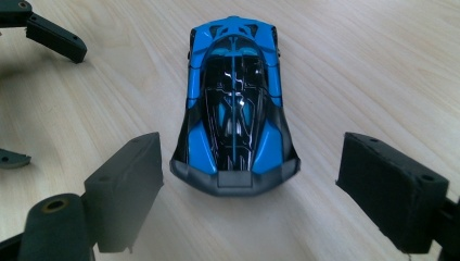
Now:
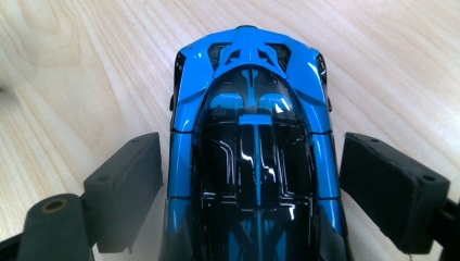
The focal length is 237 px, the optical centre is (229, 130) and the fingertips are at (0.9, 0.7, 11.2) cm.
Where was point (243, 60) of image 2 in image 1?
[229, 32]
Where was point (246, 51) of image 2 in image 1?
[232, 28]
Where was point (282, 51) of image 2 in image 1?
[254, 28]
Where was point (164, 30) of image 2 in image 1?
[182, 24]
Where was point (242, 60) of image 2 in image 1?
[229, 32]
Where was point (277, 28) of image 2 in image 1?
[254, 19]
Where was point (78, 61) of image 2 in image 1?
[129, 43]
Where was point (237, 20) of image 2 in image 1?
[228, 15]
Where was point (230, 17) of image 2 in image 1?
[223, 14]
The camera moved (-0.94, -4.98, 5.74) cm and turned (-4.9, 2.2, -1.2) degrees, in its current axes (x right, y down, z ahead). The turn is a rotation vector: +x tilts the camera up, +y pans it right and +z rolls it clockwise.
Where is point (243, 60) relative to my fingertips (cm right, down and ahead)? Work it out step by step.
In image 1: (229, 32)
Lens distortion: small
Without the rotation = (229, 32) rotated by (4.9, -2.2, 1.2) degrees = (222, 7)
Parallax in y = 7 - 60 = -53 px
Pixels from centre = 7 - 130 = -123 px
Depth = (focal length · move down - pixels from centre · move ahead) / parallax = (237 · (-4.98) - (-123) · 5.74) / (-53) = (-1180.26 - (-706.02)) / (-53) = -474.24 / (-53) = 8.9 cm
Right of the camera = (x - centre x) · depth / focal length = (243 - 229) · 8.9 / 237 = 0.5 cm
Down from the camera = (y - centre y) · depth / focal length = (60 - 130) · 8.9 / 237 = -2.6 cm
From the fingertips = (right, down, depth) - fingertips = (0.5, -2.6, 8.9) - (0.9, 0.7, 11.2) = (-0.4, -3.3, -2.3) cm
Would closing now pinch that exact spot? no
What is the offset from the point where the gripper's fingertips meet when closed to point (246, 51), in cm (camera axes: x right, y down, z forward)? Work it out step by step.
In image 1: (232, 28)
Lens distortion: small
Without the rotation = (232, 28) rotated by (4.9, -2.2, 1.2) degrees = (225, 3)
Parallax in y = 3 - 51 = -48 px
Pixels from centre = 3 - 130 = -127 px
Depth = (focal length · move down - pixels from centre · move ahead) / parallax = (237 · (-4.98) - (-127) · 5.74) / (-48) = (-1180.26 - (-728.98)) / (-48) = -451.28 / (-48) = 9.4 cm
Right of the camera = (x - centre x) · depth / focal length = (246 - 229) · 9.4 / 237 = 0.7 cm
Down from the camera = (y - centre y) · depth / focal length = (51 - 130) · 9.4 / 237 = -3.1 cm
From the fingertips = (right, down, depth) - fingertips = (0.7, -3.1, 9.4) - (0.9, 0.7, 11.2) = (-0.2, -3.8, -1.8) cm
Would closing now pinch that exact spot? no
